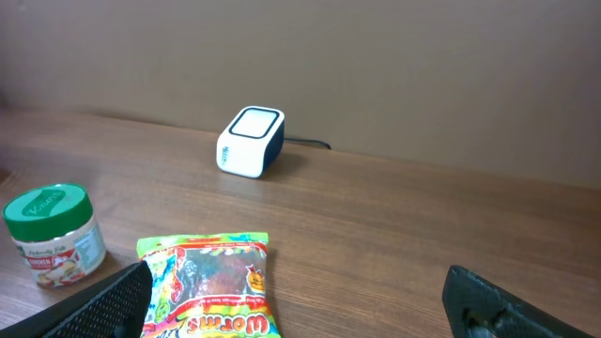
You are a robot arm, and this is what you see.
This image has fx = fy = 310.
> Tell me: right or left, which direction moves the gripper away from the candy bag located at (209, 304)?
Right.
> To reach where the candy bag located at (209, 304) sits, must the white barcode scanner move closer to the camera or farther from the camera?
Closer.
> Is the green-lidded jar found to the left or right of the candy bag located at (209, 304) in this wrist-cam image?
Left.
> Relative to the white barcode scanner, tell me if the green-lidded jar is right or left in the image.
Left.
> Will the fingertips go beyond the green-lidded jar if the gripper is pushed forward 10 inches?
Yes.
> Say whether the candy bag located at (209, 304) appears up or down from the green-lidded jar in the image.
Down.
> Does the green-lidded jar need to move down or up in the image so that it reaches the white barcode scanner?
Up.
